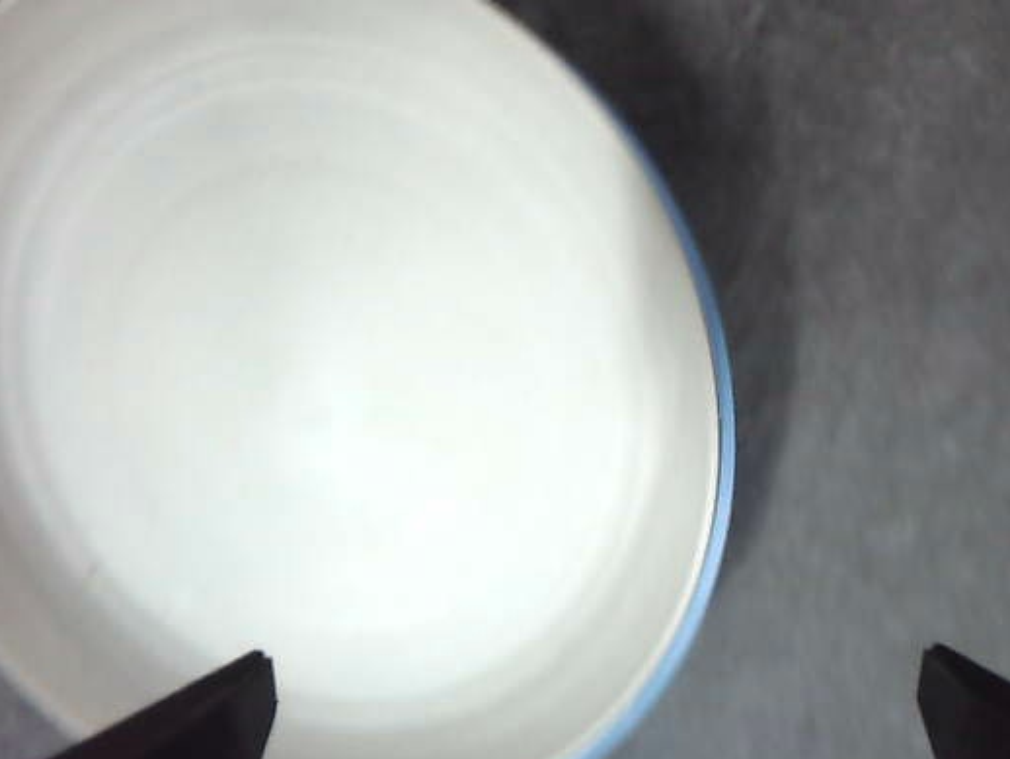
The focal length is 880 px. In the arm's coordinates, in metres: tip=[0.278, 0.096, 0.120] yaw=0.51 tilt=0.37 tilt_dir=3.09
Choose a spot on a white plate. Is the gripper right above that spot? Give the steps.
White plate: pixel (344, 365)
Where the gripper would land: (703, 544)
Offset right in the image: about -0.099 m
Offset up in the image: about 0.035 m
Image right, in the arm's axes = (cos(yaw), sin(yaw)) = (cos(0.51), sin(0.51)) = (0.873, 0.488)
Image up, in the arm's axes = (-sin(yaw), cos(yaw)) = (-0.488, 0.873)
Move = offset right * image right + offset up * image up = -0.099 * (0.873, 0.488) + 0.035 * (-0.488, 0.873) = (-0.104, -0.018) m
New position = tip + move = (0.278, 0.096) + (-0.104, -0.018) = (0.174, 0.078) m
Length of the move = sqrt((-0.104)^2 + (-0.018)^2) = 0.106 m
Lined up (within 0.02 m)? 0.106 >= 0.02, so no
